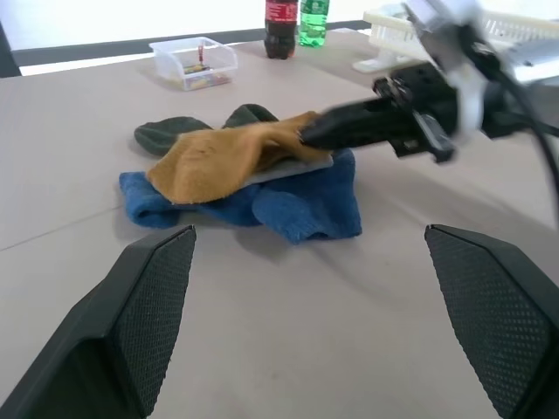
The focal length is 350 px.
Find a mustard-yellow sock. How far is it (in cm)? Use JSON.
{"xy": [230, 158], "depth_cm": 27.7}
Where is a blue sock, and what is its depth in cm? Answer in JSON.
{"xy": [301, 207], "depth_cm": 26.7}
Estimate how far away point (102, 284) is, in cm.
6.8
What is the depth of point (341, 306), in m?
0.223
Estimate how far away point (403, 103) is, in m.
0.244
